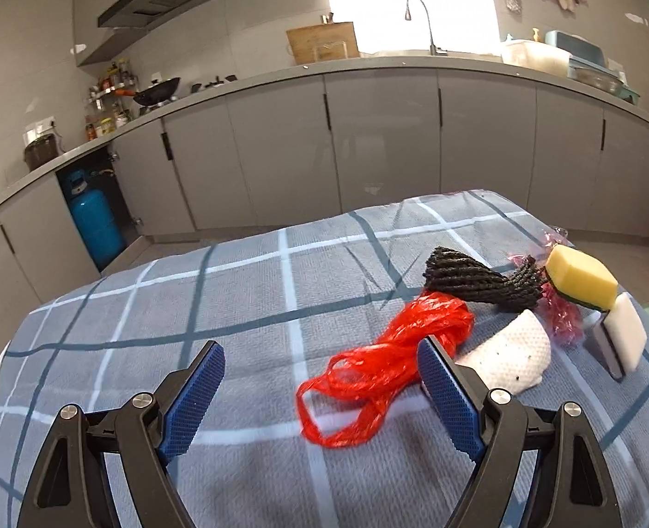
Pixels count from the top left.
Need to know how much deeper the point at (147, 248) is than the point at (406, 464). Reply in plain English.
1.459 m more distance.
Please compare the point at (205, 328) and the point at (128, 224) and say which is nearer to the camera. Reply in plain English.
The point at (205, 328) is nearer.
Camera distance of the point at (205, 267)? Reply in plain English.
Close to 0.337 m.
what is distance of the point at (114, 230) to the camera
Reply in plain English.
I'd say 1.401 m.
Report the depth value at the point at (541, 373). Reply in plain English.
Looks like 0.154 m.
